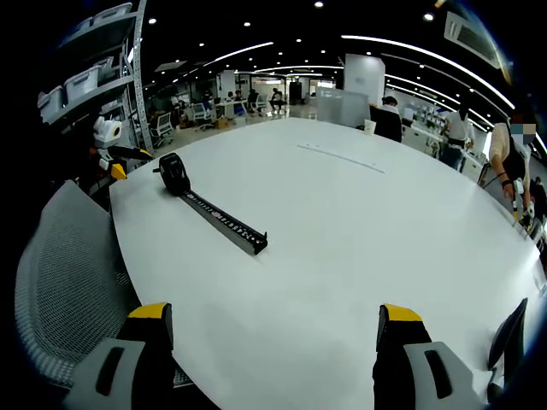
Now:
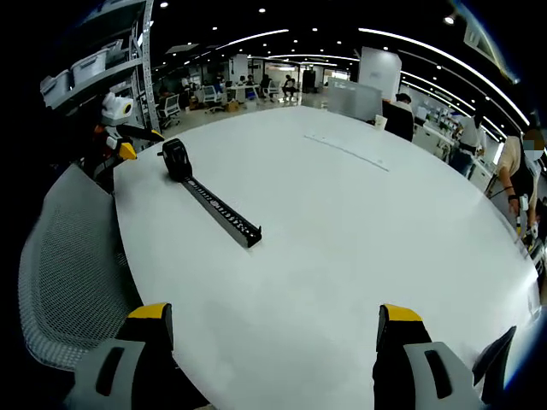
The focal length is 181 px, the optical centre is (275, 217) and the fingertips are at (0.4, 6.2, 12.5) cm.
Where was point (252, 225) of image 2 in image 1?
[257, 232]
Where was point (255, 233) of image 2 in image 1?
[261, 240]
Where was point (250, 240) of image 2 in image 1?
[257, 247]
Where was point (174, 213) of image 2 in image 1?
[175, 226]
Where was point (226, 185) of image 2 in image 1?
[226, 197]
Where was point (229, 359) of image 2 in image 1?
[230, 362]
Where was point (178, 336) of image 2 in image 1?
[178, 339]
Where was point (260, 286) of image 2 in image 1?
[263, 292]
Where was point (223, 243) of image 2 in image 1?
[227, 251]
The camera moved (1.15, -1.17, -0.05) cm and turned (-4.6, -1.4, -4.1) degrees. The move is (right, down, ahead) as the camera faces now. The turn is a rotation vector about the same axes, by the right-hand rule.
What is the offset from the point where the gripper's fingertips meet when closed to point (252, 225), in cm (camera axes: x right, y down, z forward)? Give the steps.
Same point in image 1: (257, 232)
Lens distortion: small
Corrected for the turn = (257, 232) rotated by (4.6, 1.4, 4.1) degrees = (261, 216)
Disparity in x = 261 - 252 = 9 px, too small to triangulate
Depth ≈ 24.6 cm
Right of the camera = (x - centre x) × depth / focal length = (252 - 275) × 24.6 / 181 = -3.1 cm
Down from the camera = (y - centre y) × depth / focal length = (225 - 217) × 24.6 / 181 = 1.1 cm
From the fingertips = (right, down, depth) - fingertips = (-3.1, 1.1, 24.6) - (0.4, 6.2, 12.5) = (-3.5, -5.1, 12.1) cm
If I closed now, would that point be between the fingertips? no
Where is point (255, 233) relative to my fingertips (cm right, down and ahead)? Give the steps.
Same point in image 1: (261, 240)
Lens distortion: small
Corrected for the turn = (261, 240) rotated by (4.6, 1.4, 4.1) degrees = (264, 224)
Disparity in x = 264 - 255 = 9 px, too small to triangulate
Depth ≈ 23.8 cm
Right of the camera = (x - centre x) × depth / focal length = (255 - 275) × 23.8 / 181 = -2.6 cm
Down from the camera = (y - centre y) × depth / focal length = (233 - 217) × 23.8 / 181 = 2.1 cm
From the fingertips = (right, down, depth) - fingertips = (-2.6, 2.1, 23.8) - (0.4, 6.2, 12.5) = (-3.0, -4.1, 11.3) cm
If I closed now, would that point be between the fingertips? no
